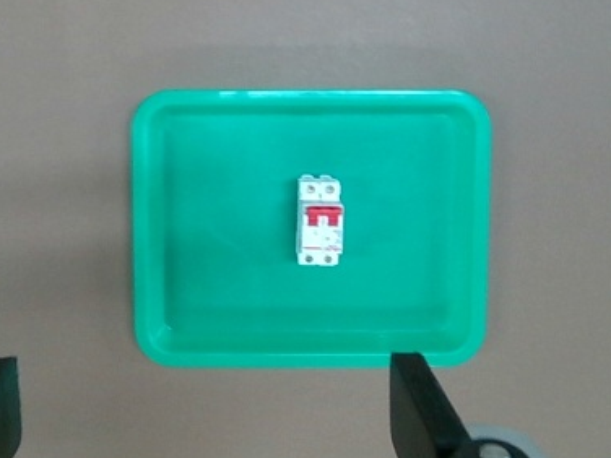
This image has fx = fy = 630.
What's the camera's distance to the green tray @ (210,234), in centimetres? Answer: about 61.6 cm
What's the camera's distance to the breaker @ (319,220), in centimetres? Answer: about 54.8 cm
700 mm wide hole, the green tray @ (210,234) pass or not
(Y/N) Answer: Y
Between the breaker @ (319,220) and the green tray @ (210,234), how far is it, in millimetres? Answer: about 122 mm
